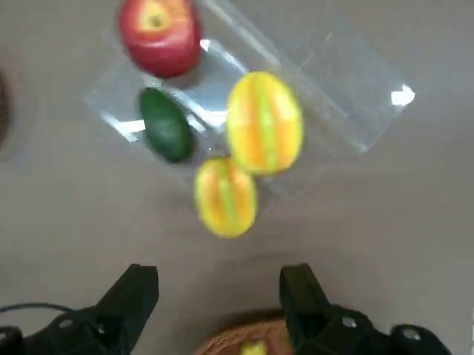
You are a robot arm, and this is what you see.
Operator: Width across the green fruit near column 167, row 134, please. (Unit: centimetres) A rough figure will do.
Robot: about 5 cm
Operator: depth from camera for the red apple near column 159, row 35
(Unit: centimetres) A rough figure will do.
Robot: about 24 cm
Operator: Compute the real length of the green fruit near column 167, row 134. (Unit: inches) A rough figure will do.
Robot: about 4 in
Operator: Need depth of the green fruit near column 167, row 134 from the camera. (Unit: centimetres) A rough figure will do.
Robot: about 33 cm
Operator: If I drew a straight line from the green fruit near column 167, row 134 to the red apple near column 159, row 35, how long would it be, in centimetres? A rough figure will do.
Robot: about 11 cm
